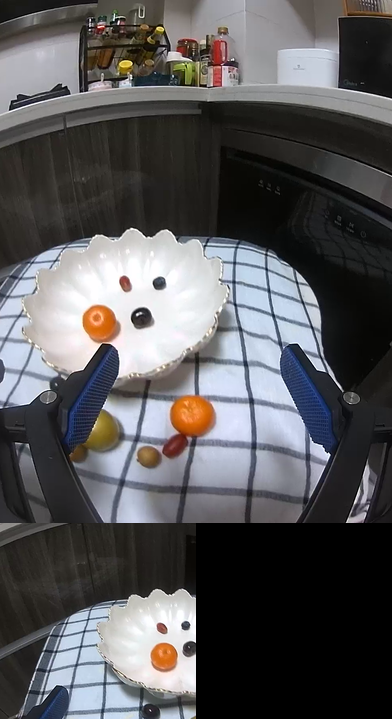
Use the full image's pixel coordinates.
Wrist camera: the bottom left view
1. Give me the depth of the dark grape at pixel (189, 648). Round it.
The depth of the dark grape at pixel (189, 648) is 0.28 m.
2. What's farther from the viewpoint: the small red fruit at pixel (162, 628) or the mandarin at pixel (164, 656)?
Comparing the small red fruit at pixel (162, 628) with the mandarin at pixel (164, 656), the object at greater depth is the small red fruit.
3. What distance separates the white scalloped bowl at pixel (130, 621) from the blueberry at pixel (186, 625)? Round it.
The distance of the white scalloped bowl at pixel (130, 621) from the blueberry at pixel (186, 625) is about 0.13 m.
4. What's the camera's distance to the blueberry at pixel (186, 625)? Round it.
The distance between the lens and the blueberry at pixel (186, 625) is 0.35 m.
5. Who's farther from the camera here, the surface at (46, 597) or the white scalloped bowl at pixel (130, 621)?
Between the surface at (46, 597) and the white scalloped bowl at pixel (130, 621), the object deeper in the scene is the surface at (46, 597).
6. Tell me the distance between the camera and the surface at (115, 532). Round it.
From the look of it, the surface at (115, 532) is 0.53 m from the camera.
